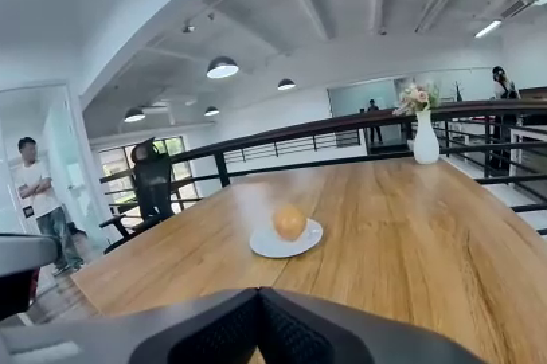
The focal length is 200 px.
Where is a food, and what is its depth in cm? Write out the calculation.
Location: (289, 222)
Edge pixels: (275, 210), (302, 233)
Size in the image = sqrt((302 - 275)**2 + (233 - 210)**2) = 35 px
Real size ~ 6.8 cm
Distance = focal length * real size / size in the image = 200 * 6.8 / 35 = 38.9 cm
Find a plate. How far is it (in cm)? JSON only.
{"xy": [266, 246], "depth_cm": 39.8}
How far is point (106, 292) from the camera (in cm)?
33.8
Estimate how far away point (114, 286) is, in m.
0.35
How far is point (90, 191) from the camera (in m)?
2.27
